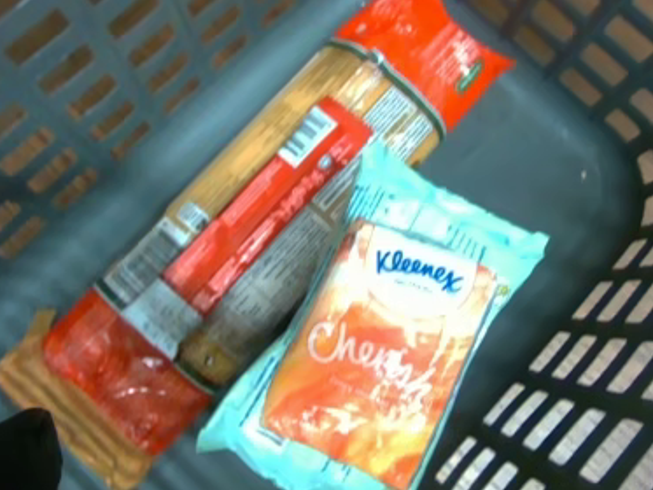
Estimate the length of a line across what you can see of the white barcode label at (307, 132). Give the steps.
Physical span ≈ 3.3 cm
Edges: (282, 158), (327, 113)
Span in pixels = √((327 - 282)² + (158 - 113)²) = 64 px
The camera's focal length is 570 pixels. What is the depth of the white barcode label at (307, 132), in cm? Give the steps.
Depth = focal length × physical span / span in pixels = 570 × 3.3 / 64 = 29.4 cm
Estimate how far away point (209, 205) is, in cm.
28.9
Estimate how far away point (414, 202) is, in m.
0.214
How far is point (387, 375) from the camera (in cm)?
17.8
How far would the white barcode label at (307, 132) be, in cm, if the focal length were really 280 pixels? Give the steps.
Depth = focal length × physical span / span in pixels = 280 × 3.3 / 64 = 14.4 cm
